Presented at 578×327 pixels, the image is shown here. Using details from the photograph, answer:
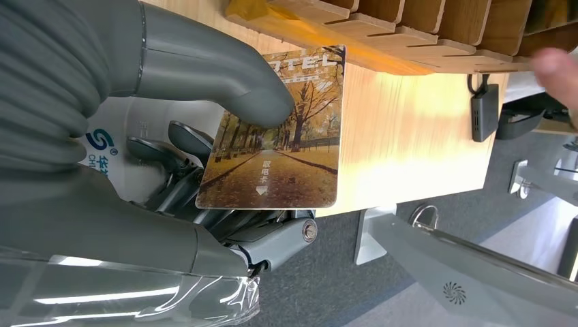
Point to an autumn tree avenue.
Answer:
[279,136]

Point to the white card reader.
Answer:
(112, 146)

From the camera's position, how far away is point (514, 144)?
254.4 centimetres

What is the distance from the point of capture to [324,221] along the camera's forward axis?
1391 millimetres
